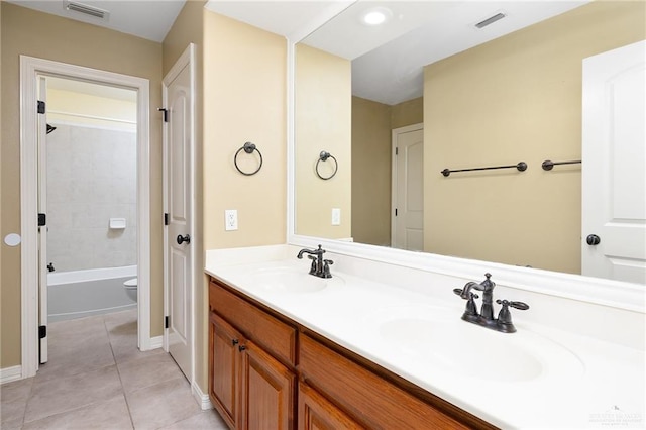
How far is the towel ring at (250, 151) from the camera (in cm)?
192.1
